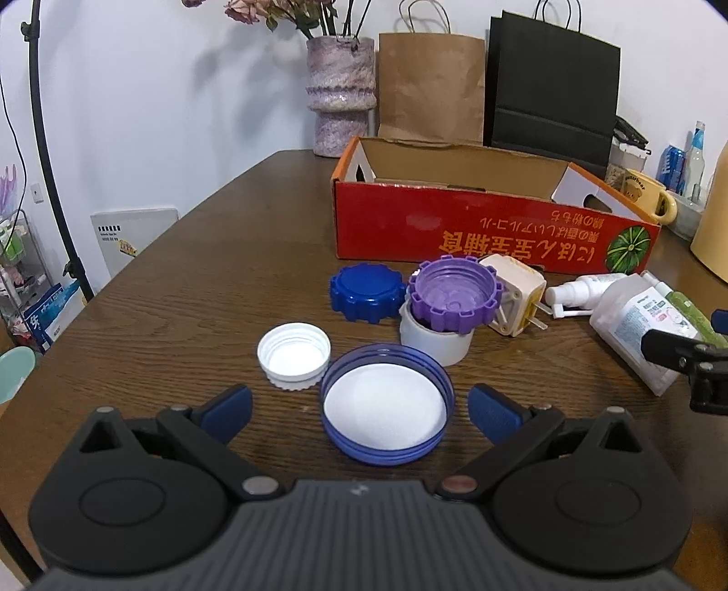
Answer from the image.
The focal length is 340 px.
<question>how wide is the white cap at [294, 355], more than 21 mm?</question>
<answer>yes</answer>
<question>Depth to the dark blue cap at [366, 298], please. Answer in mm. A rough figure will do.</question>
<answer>226 mm</answer>
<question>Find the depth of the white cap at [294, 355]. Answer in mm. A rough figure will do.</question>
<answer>186 mm</answer>
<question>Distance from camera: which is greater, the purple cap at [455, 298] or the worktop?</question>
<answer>the worktop</answer>
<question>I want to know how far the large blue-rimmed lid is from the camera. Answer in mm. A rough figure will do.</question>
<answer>168 mm</answer>
